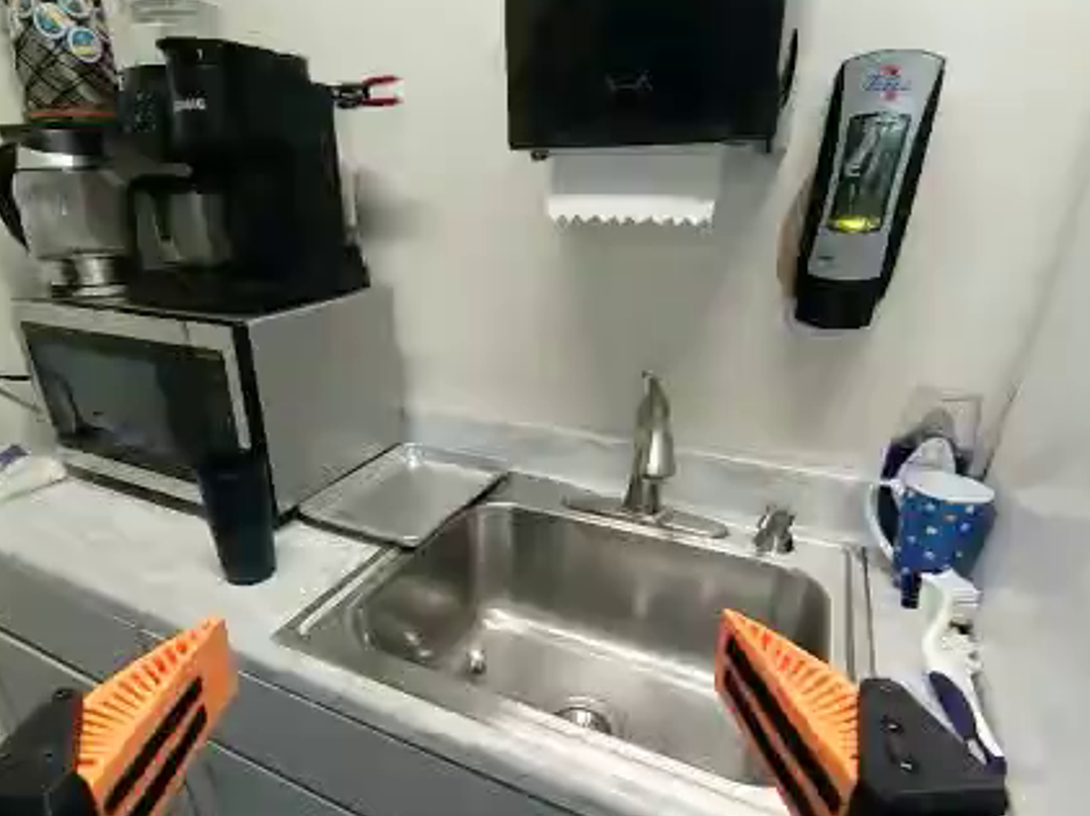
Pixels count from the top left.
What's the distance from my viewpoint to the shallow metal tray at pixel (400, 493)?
The shallow metal tray at pixel (400, 493) sits about 42.4 inches away.
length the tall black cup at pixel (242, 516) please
It's 6.8 inches long.
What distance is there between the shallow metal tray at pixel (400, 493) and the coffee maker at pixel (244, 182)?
Straight line: 20.7 inches.
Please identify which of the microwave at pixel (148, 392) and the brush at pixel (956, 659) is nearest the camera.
The brush is nearer.
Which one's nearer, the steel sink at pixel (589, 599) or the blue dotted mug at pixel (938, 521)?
The blue dotted mug is nearer.
